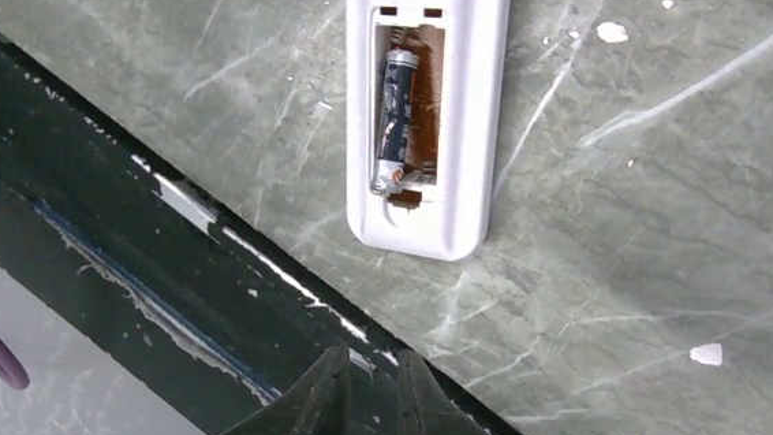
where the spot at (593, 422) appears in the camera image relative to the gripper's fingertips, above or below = below
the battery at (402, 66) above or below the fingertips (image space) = above
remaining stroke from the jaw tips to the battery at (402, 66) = 0.08 meters
